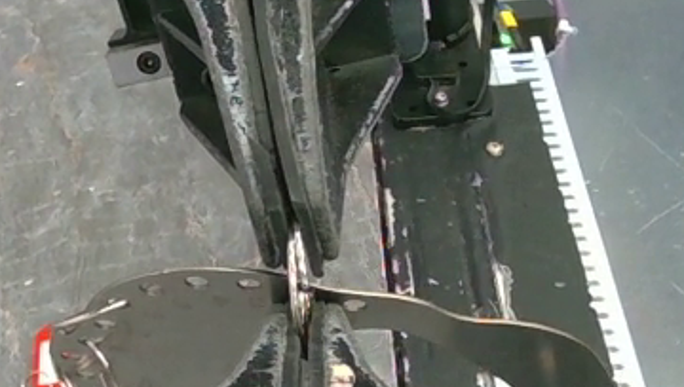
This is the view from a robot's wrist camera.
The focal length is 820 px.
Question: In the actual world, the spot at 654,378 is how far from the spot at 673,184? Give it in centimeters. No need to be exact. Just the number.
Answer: 14

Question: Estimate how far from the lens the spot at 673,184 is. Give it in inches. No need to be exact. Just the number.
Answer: 21

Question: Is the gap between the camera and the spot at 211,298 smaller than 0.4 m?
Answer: Yep.

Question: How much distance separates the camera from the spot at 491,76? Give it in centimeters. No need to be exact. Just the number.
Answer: 59

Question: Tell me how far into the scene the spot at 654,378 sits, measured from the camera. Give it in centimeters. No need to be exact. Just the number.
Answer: 44

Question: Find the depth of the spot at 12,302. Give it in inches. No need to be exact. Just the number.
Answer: 20

